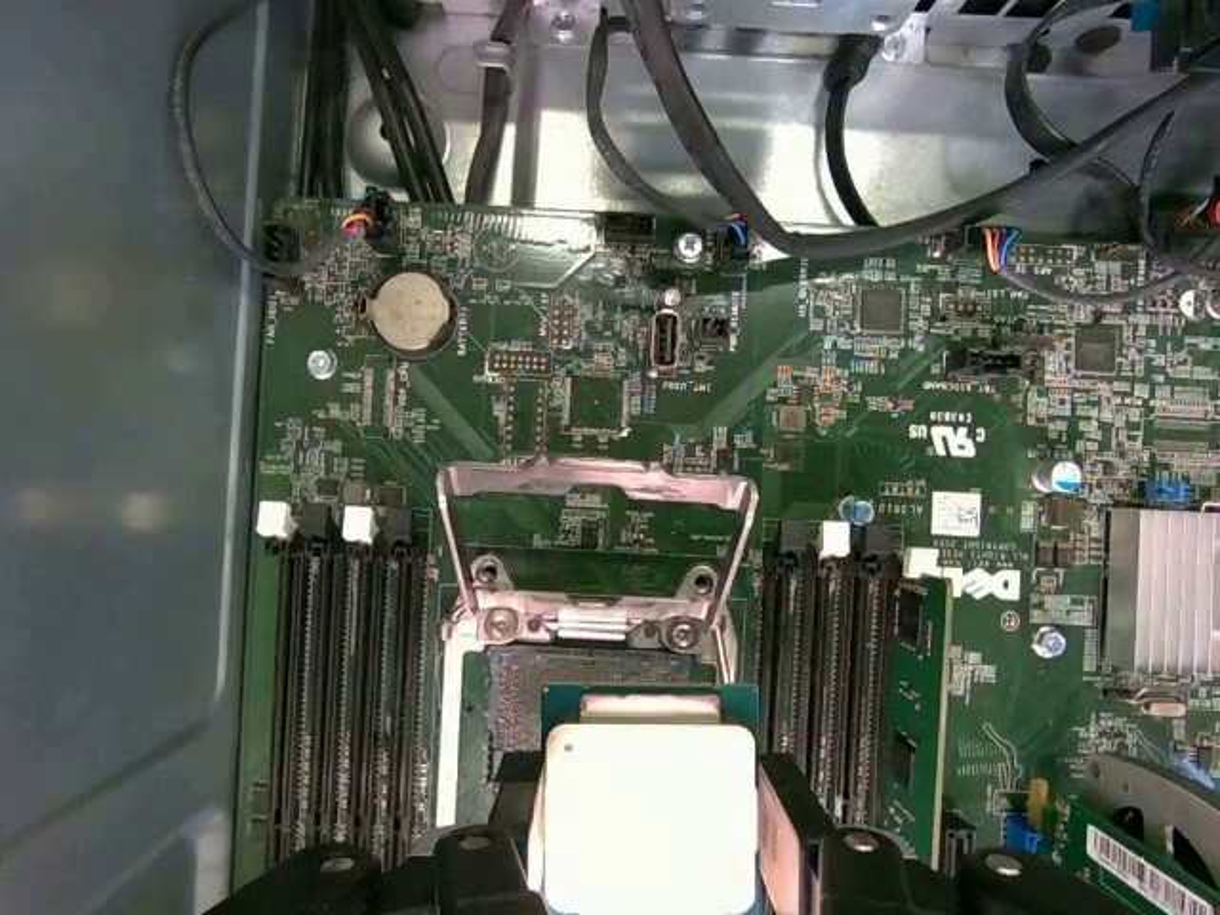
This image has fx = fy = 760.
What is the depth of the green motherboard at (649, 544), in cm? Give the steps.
Actual size ≈ 21.8 cm
Edge pixels: (258, 544), (1106, 544)
Apparent size = 1106 - 258 = 848 px
Depth = focal length × actual size / apparent size = 760 × 21.8 / 848 = 19.5 cm
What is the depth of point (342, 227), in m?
0.177
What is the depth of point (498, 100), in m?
0.214
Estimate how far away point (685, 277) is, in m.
0.199
